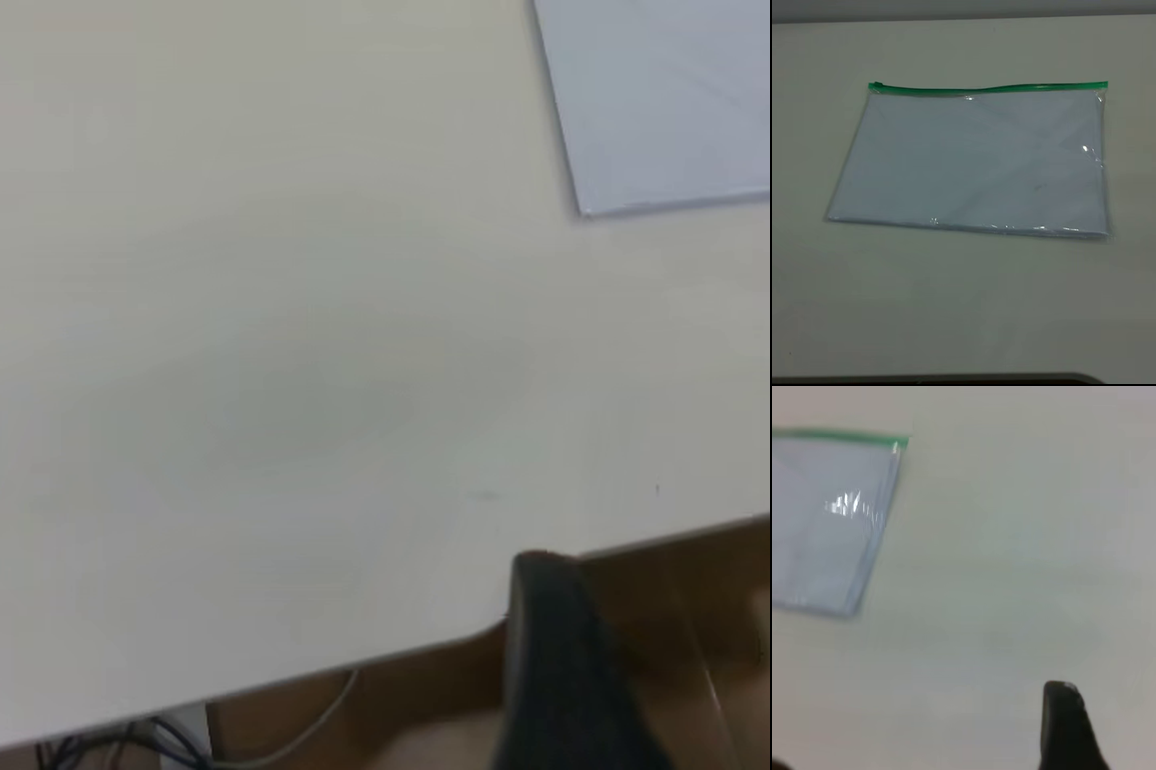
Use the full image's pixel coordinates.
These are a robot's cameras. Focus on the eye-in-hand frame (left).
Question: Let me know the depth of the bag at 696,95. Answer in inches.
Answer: 22.0

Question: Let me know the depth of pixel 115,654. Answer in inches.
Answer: 17.5

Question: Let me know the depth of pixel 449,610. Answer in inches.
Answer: 17.9

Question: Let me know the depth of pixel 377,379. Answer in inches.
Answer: 19.5

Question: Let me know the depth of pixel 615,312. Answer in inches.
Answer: 20.1

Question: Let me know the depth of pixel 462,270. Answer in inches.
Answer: 20.5

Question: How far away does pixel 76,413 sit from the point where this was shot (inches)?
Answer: 19.2

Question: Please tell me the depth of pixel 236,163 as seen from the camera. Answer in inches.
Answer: 21.4

